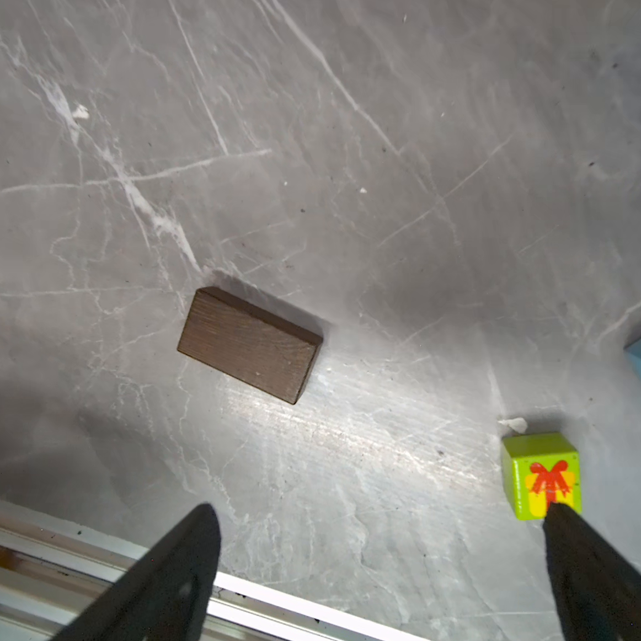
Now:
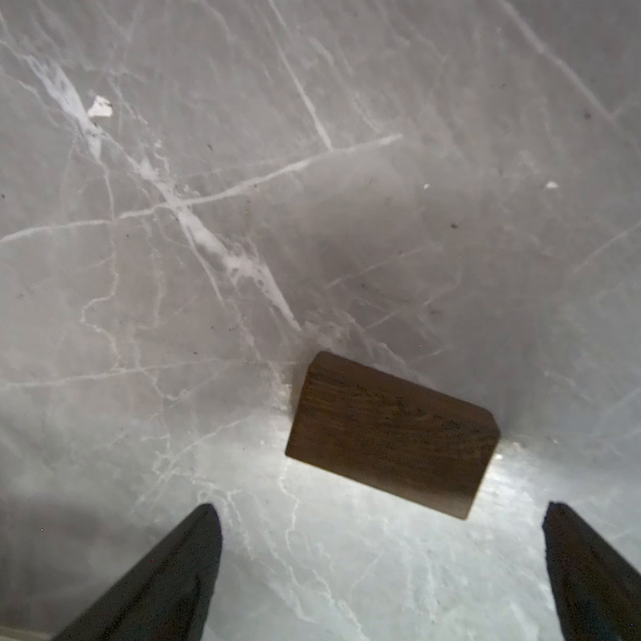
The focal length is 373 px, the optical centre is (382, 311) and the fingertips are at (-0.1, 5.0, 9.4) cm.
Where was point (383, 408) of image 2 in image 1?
[241, 320]
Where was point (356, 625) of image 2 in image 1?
[226, 497]
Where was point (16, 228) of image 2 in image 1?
[13, 184]
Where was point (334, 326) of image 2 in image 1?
[223, 270]
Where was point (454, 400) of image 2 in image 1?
[298, 327]
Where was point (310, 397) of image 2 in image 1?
[195, 309]
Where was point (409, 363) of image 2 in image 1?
[270, 300]
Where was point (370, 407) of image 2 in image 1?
[233, 319]
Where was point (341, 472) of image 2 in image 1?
[212, 364]
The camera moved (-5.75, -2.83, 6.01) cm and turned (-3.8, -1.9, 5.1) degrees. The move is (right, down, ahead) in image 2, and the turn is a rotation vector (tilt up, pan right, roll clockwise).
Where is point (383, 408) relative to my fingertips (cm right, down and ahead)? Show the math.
Same point in image 1: (241, 320)
Lens distortion: small
Corrected for the turn = (241, 320) rotated by (3.8, 1.9, -5.1) degrees = (255, 307)
Disparity in x = 255 - 383 = -128 px
Pixels from centre = 255 - 382 = -127 px
Depth = (focal length × move right - pixels from centre × move ahead) / disparity = (373 × (-5.75) - (-127) × 6.01) / (-128) = (-2144.75 - (-763.27)) / (-128) = -1381.48 / (-128) = 10.8 cm
Right of the camera ≈ 0.0 cm
Down from the camera ≈ 2.6 cm
From the fingertips = (right, down, depth) - fingertips = (0.0, 2.6, 10.8) - (-0.1, 5.0, 9.4) = (0.1, -2.4, 1.4) cm
If I closed now, would that point be between the fingertips? no
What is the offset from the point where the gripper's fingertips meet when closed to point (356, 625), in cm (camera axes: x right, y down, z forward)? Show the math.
Same point in image 1: (226, 497)
Lens distortion: small
Corrected for the turn = (226, 497) rotated by (3.8, 1.9, -5.1) degrees = (260, 477)
Disparity in y = 477 - 625 = -148 px
Pixels from centre = 477 - 311 = 166 px
Depth = (focal length × move down - pixels from centre × move ahead) / disparity = (373 × (-2.83) - 166 × 6.01) / (-148) = (-1055.59 - 997.66) / (-148) = -2053.25 / (-148) = 13.9 cm
Right of the camera ≈ -1.0 cm
Down from the camera ≈ 11.0 cm
From the fingertips = (right, down, depth) - fingertips = (-1.0, 11.0, 13.9) - (-0.1, 5.0, 9.4) = (-0.9, 6.0, 4.5) cm
If I closed now, would that point be between the fingertips? no
